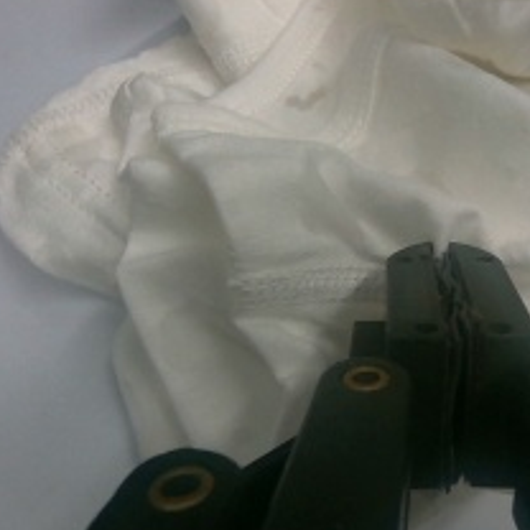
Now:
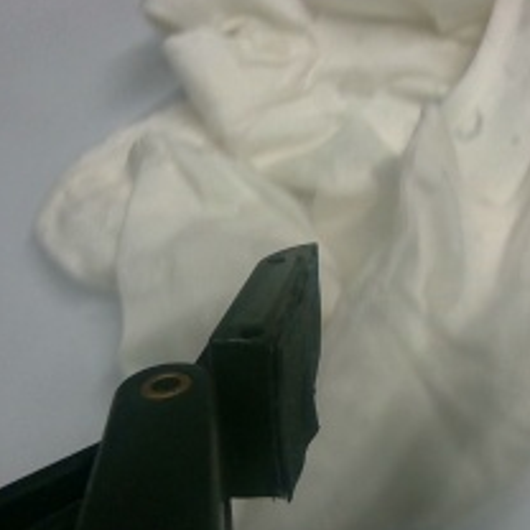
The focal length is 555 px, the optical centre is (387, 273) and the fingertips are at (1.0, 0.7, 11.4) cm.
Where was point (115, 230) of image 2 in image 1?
[94, 205]
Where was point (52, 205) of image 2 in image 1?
[7, 164]
